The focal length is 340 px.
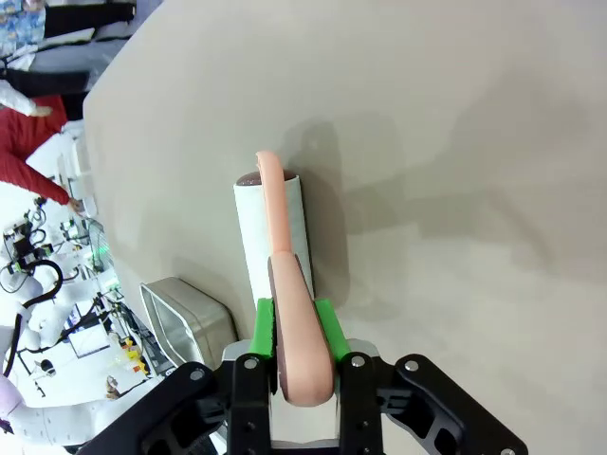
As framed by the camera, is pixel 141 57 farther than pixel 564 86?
Yes

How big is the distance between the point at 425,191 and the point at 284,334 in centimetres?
10.8

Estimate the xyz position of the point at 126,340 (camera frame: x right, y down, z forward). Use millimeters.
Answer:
(-1104, 663, 1861)

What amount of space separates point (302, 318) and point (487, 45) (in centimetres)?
14.7

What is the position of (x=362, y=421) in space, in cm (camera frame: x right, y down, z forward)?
(1.5, 5.0, 8.2)

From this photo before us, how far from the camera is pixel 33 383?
213.5 centimetres

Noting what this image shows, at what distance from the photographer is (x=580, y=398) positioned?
13.2cm

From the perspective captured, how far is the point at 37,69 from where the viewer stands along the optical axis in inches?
43.49

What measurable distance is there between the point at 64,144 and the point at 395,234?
5235 mm

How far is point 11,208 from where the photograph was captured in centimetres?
322.2

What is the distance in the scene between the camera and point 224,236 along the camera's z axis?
0.345 m

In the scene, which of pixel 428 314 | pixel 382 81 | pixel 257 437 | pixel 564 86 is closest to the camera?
pixel 257 437

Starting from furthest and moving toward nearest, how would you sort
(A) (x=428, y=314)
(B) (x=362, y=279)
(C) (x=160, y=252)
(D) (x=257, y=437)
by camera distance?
(C) (x=160, y=252) > (B) (x=362, y=279) > (A) (x=428, y=314) > (D) (x=257, y=437)

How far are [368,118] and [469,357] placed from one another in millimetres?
155

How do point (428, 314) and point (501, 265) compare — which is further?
point (428, 314)

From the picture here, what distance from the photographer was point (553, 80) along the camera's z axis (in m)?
0.112

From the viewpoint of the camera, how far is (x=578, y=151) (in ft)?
0.373

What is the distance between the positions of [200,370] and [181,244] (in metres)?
0.361

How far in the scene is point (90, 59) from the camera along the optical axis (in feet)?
4.298

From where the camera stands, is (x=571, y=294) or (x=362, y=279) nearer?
(x=571, y=294)

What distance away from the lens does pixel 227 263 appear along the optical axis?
1.172ft

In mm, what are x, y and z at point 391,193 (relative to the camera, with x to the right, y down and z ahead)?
(49, -23, 194)

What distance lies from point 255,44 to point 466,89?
164 mm
